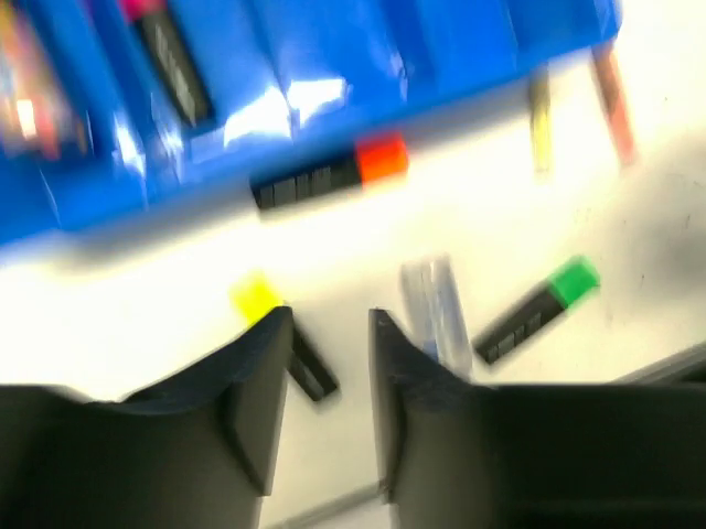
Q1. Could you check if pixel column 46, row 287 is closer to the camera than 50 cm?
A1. Yes

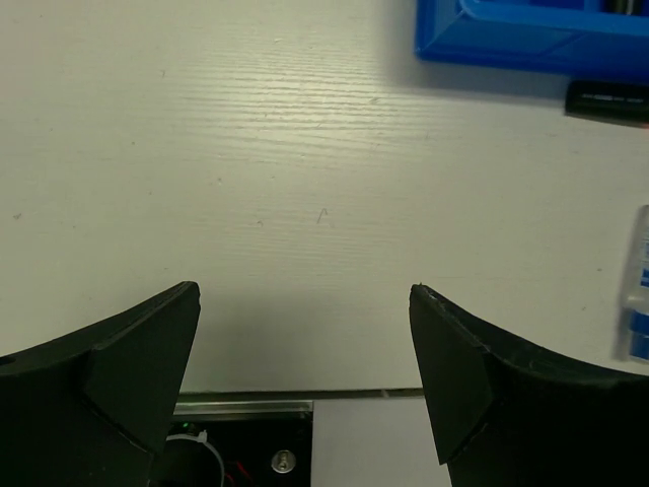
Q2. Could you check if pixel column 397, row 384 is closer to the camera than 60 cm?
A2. Yes

